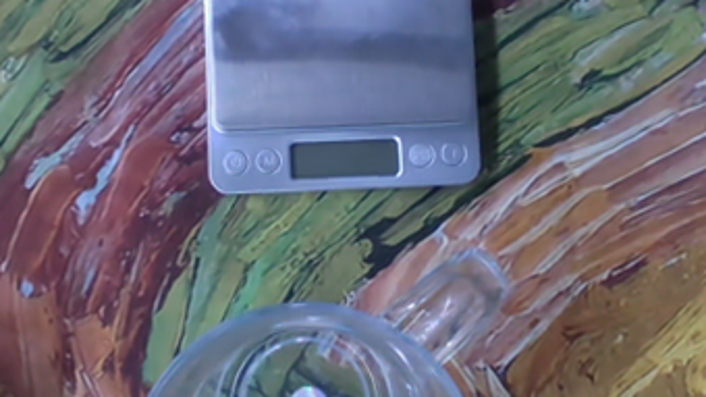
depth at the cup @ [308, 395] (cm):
36
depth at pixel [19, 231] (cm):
36
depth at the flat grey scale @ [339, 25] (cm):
36
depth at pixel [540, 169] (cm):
38
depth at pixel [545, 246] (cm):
37
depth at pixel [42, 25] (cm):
37
